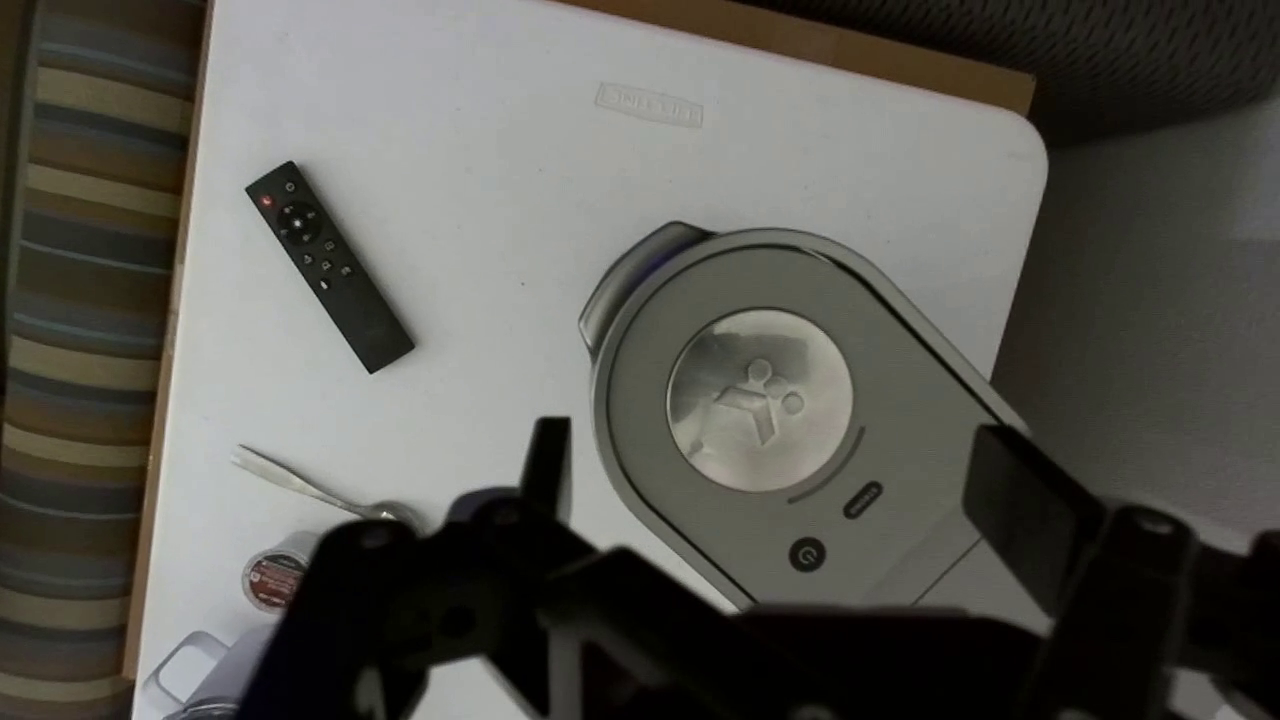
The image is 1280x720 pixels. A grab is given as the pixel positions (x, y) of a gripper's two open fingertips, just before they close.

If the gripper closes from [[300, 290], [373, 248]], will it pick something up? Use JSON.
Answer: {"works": true}

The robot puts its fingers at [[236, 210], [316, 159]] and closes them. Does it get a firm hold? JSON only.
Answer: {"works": false, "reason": "off_balance"}

